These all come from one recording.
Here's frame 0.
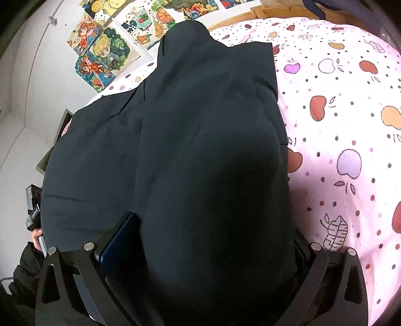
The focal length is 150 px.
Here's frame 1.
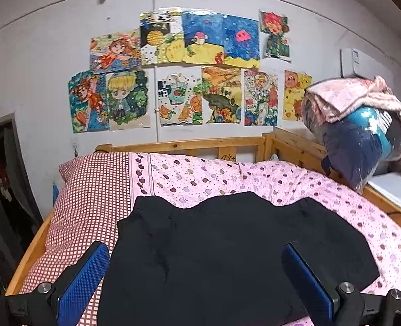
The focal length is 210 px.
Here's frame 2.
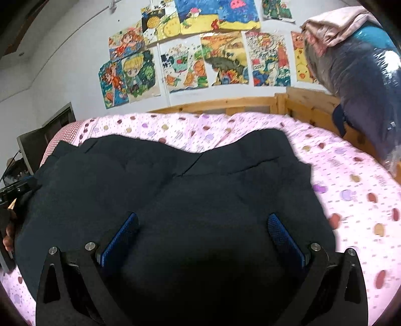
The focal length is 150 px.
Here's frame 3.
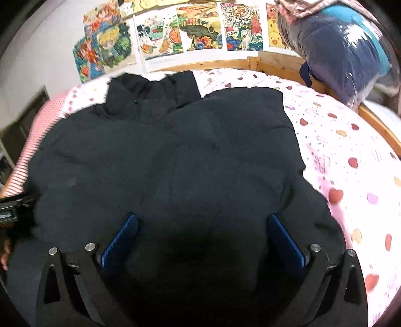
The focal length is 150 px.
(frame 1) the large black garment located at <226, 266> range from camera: 25.8 cm
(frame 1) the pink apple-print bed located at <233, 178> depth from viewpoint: 72.0 cm
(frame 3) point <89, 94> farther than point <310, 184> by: 23.6 cm
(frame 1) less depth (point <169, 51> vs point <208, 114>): point <169, 51>
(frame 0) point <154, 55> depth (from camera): 71.9 cm
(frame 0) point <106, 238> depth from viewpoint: 6.9 cm
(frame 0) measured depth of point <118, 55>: 68.7 cm
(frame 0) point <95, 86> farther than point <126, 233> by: 76.3 cm
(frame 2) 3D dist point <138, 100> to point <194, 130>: 80.1 cm
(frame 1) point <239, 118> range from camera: 132.0 cm
